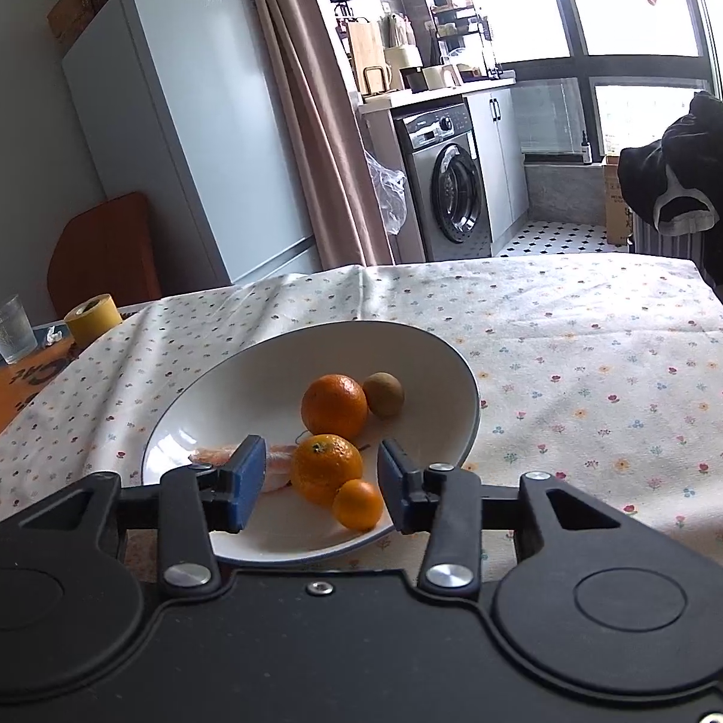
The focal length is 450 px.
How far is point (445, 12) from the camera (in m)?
2.135
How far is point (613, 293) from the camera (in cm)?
33.6
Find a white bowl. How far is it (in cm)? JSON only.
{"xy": [468, 424], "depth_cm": 21.5}
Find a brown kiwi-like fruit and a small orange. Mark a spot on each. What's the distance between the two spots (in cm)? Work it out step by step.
Brown kiwi-like fruit: pixel (383, 396), depth ~ 27.4 cm
Small orange: pixel (357, 505), depth ~ 19.7 cm
Difference in the image plane ~ 4.7 cm
Depth difference = 27.4 - 19.7 = 7.7 cm
Distance = sqrt(difference in the image plane**2 + depth difference**2) = sqrt(4.7**2 + 7.7**2) = 9.0 cm
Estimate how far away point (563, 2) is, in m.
1.676
